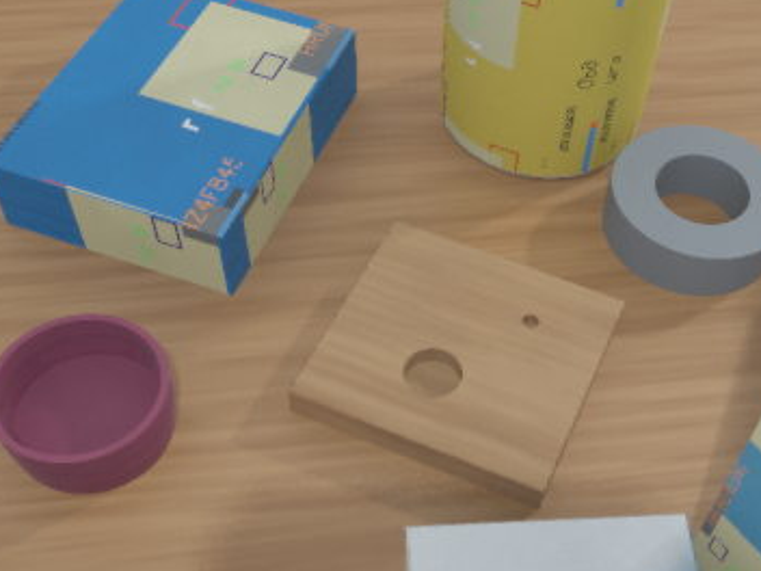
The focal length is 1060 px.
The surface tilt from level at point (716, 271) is 90 degrees.
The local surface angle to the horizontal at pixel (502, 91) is 90 degrees.
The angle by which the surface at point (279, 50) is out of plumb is 90 degrees.
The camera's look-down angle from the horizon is 51 degrees.
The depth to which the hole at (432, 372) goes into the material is 0.7 centimetres.
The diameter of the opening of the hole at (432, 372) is 1.8 centimetres.
